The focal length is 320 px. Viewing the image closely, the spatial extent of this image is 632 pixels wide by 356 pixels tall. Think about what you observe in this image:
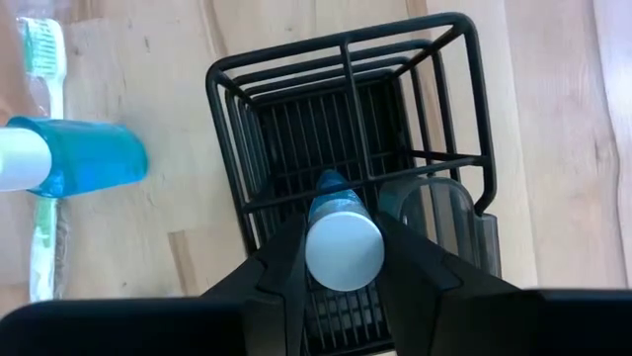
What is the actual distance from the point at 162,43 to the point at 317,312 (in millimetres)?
176

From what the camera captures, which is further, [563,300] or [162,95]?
[162,95]

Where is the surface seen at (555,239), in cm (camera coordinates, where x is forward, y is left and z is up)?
(19.5, -14.7, -3.9)

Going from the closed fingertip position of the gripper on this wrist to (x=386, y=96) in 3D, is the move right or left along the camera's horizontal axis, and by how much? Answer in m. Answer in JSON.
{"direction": "right", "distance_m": 0.030}

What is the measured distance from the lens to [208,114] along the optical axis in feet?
0.604

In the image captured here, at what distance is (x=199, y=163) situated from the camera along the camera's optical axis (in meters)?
0.187

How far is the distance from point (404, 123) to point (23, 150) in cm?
16.6

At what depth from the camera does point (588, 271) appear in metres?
0.198

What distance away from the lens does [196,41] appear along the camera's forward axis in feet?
0.589

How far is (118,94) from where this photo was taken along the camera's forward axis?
0.598ft

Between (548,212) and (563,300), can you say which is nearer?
(563,300)

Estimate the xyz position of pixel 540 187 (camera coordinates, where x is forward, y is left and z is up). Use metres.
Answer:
(0.190, -0.135, -0.007)

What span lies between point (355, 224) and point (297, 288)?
22 millimetres

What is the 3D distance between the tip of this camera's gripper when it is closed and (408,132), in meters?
0.091

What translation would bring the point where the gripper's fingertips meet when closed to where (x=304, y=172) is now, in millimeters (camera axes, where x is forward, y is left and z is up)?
(74, 16, 20)

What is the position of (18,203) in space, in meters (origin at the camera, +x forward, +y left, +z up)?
(0.186, 0.173, -0.016)

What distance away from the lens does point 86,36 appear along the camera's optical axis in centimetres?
17.8

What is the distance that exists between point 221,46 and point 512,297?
181 millimetres

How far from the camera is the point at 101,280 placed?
19.3 centimetres

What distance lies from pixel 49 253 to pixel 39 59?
10.8 centimetres

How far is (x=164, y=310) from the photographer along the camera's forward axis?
34mm

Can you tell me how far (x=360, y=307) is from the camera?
0.185 m

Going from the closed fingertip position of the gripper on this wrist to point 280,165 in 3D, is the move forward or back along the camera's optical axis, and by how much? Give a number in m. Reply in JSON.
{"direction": "forward", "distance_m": 0.074}

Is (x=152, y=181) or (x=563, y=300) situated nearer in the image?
(x=563, y=300)

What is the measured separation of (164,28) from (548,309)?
0.671ft
